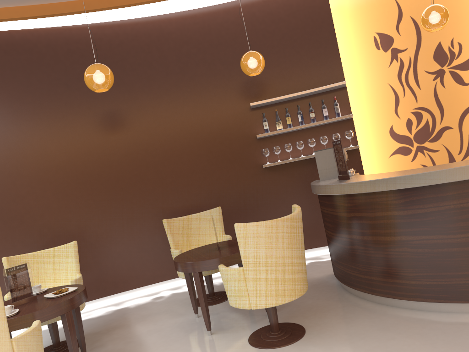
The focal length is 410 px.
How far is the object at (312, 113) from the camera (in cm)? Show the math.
Opposite edges: (309, 102), (313, 122)
Real span ≈ 28.9 cm
Span in pixels = √((313 - 309)² + (122 - 102)²) = 20 px
Depth = focal length · real span / span in pixels = 410 · 28.9 / 20 = 592.5 cm
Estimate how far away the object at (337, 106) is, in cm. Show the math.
Opposite edges: (334, 96), (338, 117)
Real span ≈ 28.8 cm
Span in pixels = √((338 - 334)² + (117 - 96)²) = 21 px
Depth = focal length · real span / span in pixels = 410 · 28.8 / 21 = 562.3 cm
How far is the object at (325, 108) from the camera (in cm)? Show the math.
Opposite edges: (322, 99), (326, 119)
Real span ≈ 28.3 cm
Span in pixels = √((326 - 322)² + (119 - 99)²) = 20 px
Depth = focal length · real span / span in pixels = 410 · 28.3 / 20 = 580.1 cm
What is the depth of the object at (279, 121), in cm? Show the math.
Opposite edges: (276, 109), (280, 130)
Real span ≈ 28.8 cm
Span in pixels = √((280 - 276)² + (130 - 109)²) = 21 px
Depth = focal length · real span / span in pixels = 410 · 28.8 / 21 = 562.3 cm
